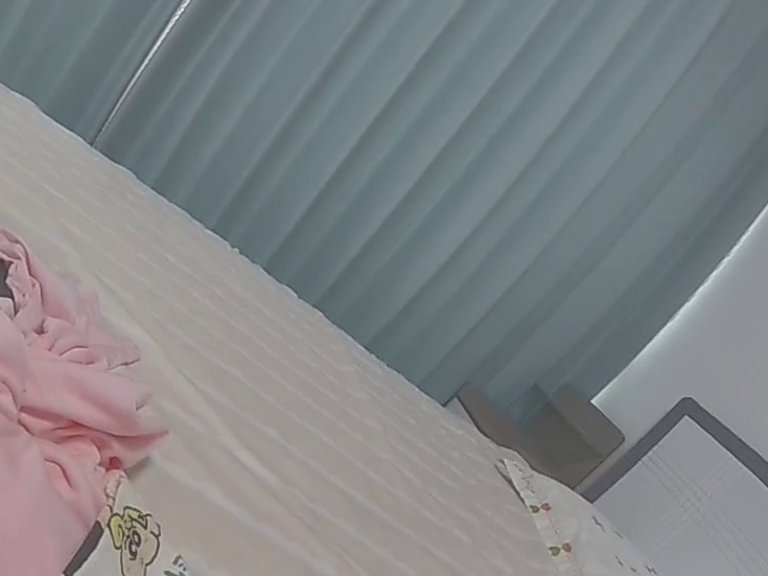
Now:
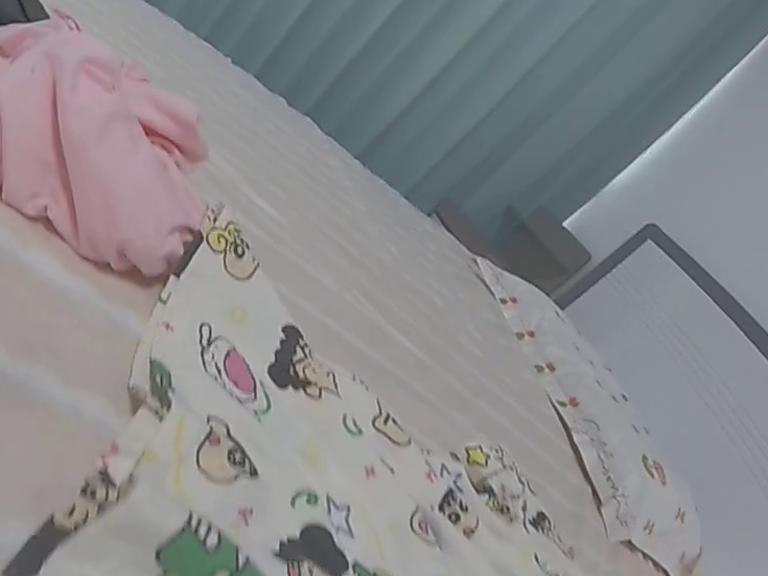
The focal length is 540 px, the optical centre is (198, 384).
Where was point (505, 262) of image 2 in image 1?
[534, 455]
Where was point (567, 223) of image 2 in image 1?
[597, 400]
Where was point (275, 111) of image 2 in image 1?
[282, 310]
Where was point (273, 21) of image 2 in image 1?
[287, 204]
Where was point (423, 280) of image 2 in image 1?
[445, 509]
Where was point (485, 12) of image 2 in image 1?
[502, 187]
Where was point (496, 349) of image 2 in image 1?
out of view
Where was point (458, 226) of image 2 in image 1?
[481, 410]
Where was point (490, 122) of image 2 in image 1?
[512, 301]
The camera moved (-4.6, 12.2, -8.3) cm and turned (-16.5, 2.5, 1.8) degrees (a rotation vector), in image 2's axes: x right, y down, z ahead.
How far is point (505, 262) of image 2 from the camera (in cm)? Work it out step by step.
In image 1: (534, 455)
Lens distortion: too large to triangulate
Depth by eye: about 156.8 cm
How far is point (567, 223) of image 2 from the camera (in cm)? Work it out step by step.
In image 1: (597, 400)
Lens distortion: too large to triangulate
Depth by eye: about 152.7 cm
